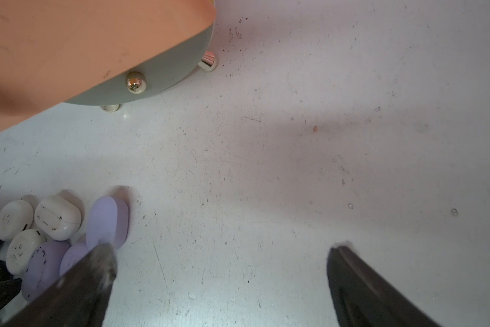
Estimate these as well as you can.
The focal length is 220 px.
Approach-axis distance from fingertips to the round lilac case @ (108, 221), please.
12.0 cm
Is the round lilac case @ (108, 221) leftward or rightward of the gripper?
Left
